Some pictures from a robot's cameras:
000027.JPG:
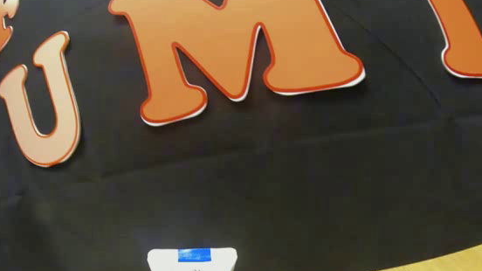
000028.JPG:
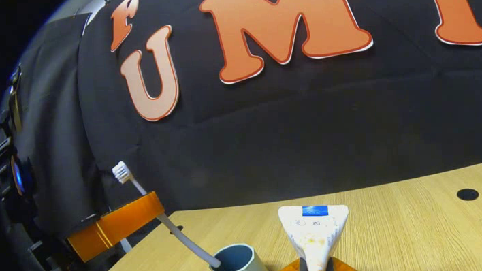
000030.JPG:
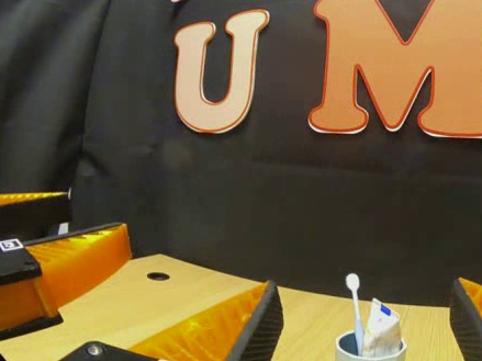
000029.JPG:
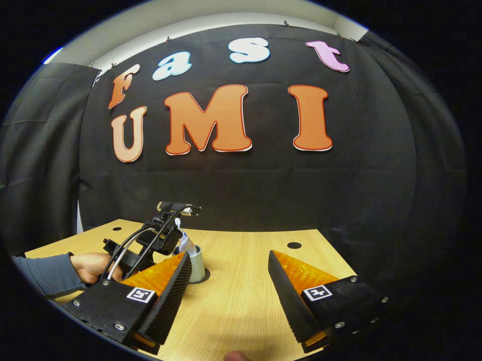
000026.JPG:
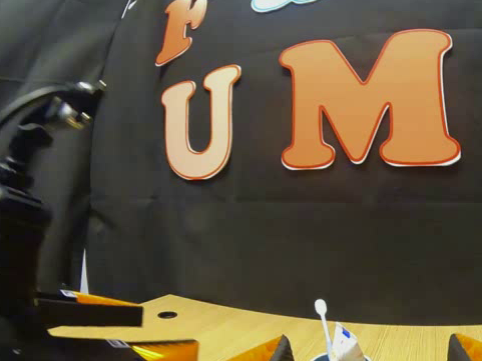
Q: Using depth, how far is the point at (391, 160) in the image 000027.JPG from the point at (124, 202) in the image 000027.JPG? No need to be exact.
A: Around 49 cm.
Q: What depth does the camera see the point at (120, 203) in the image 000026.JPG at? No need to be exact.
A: Roughly 99 cm from the viewpoint.
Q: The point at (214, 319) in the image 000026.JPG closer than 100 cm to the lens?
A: yes
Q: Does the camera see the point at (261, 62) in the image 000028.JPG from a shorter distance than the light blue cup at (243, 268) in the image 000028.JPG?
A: no
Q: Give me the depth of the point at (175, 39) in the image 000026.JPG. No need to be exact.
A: Roughly 95 cm.
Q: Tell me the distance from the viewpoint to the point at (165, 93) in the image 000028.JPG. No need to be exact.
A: About 64 cm from the camera.
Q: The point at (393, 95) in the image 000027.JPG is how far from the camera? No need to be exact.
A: That's 39 cm.
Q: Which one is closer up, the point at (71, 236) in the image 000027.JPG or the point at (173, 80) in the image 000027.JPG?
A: The point at (173, 80) in the image 000027.JPG is closer.
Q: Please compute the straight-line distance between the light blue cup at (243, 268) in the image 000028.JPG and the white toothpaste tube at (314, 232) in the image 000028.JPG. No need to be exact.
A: About 16 cm.
